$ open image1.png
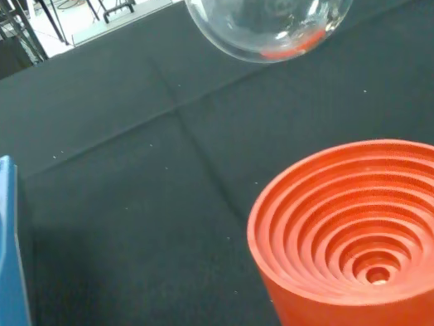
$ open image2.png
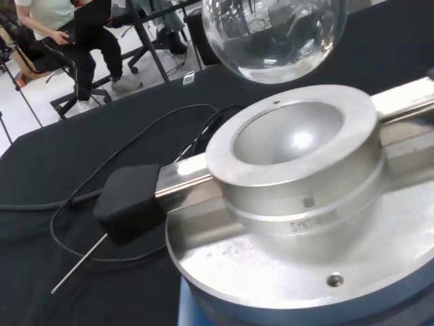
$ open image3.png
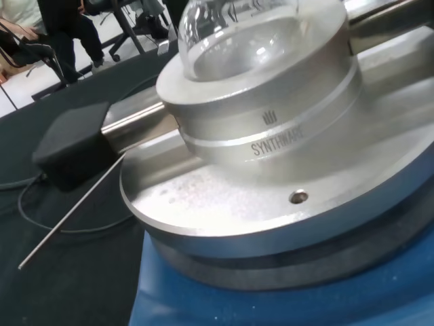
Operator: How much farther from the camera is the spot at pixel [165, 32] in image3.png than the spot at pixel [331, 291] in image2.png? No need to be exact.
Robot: 3.30 m
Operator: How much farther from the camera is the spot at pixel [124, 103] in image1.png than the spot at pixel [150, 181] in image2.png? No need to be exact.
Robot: 0.32 m
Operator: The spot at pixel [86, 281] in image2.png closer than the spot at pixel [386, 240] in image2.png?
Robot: No
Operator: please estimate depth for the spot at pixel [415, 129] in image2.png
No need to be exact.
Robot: 0.18 m
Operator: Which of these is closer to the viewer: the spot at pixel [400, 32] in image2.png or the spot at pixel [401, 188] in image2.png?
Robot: The spot at pixel [401, 188] in image2.png
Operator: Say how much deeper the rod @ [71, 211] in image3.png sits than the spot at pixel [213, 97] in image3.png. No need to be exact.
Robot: 0.22 m
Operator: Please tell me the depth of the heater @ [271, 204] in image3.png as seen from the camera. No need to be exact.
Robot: 0.13 m
